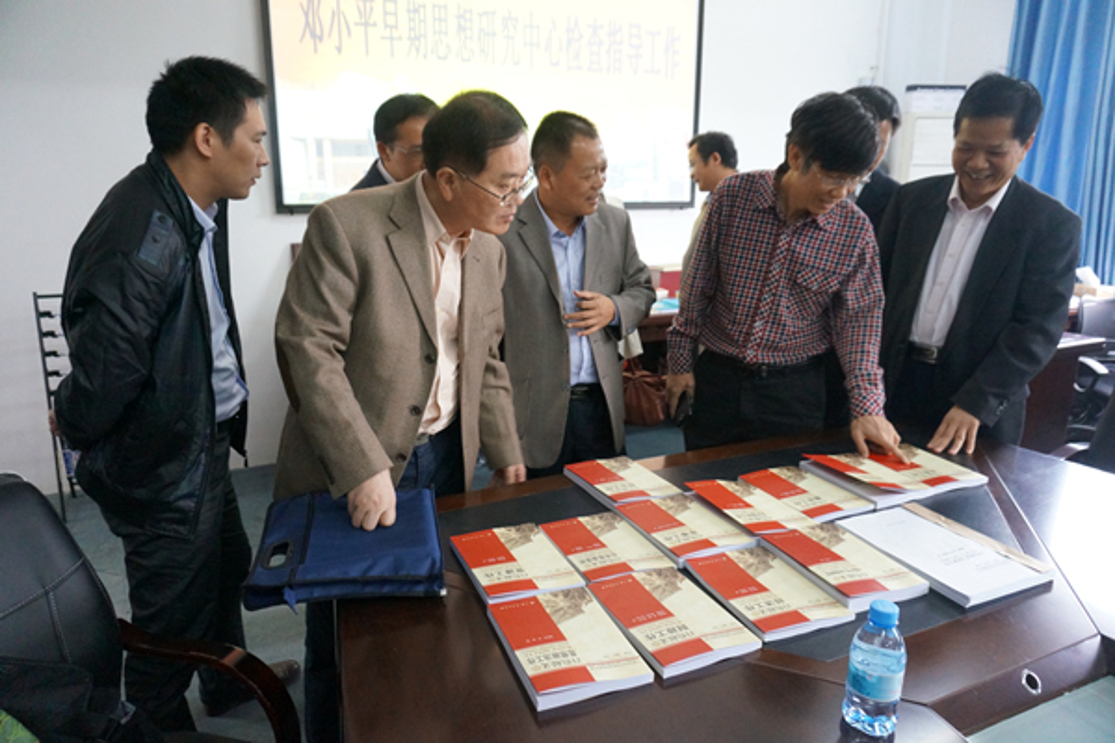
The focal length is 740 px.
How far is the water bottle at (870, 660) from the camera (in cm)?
89.4
